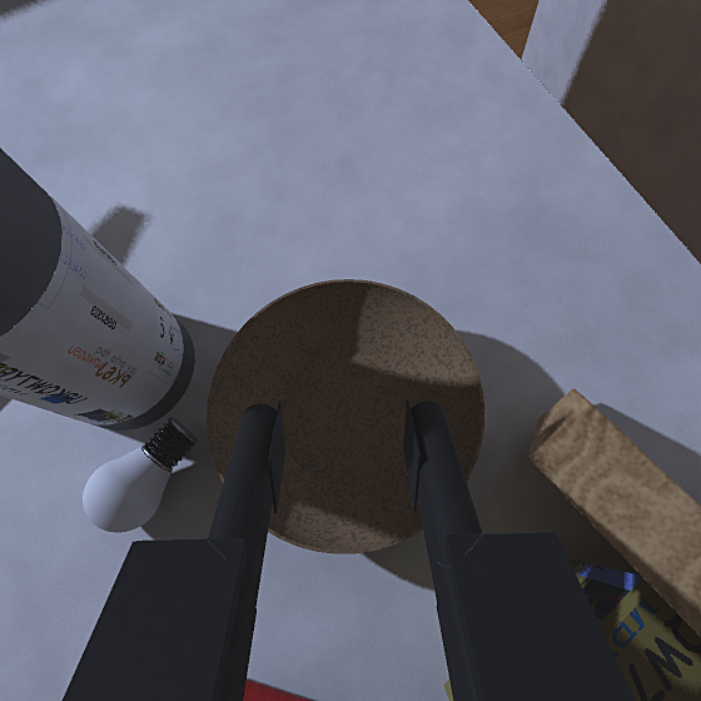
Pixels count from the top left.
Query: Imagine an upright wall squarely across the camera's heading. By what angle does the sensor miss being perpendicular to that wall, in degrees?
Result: 19°
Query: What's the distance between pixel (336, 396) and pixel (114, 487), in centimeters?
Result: 10 centimetres
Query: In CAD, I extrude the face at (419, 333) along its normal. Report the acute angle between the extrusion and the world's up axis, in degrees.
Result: 45°
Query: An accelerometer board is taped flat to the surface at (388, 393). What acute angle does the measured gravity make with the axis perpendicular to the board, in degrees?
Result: 0°
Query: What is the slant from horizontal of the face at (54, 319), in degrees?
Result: 90°
